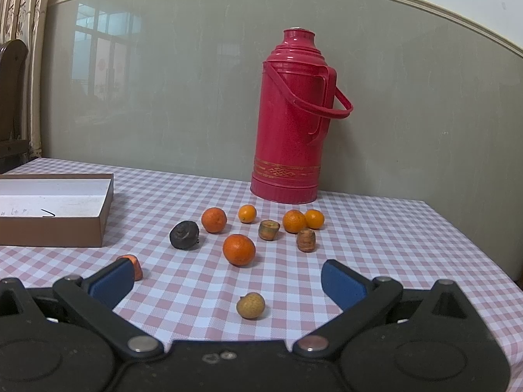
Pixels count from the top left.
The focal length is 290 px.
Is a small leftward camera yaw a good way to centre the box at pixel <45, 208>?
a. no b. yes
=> b. yes
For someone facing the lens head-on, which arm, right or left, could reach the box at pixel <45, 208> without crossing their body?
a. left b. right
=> b. right
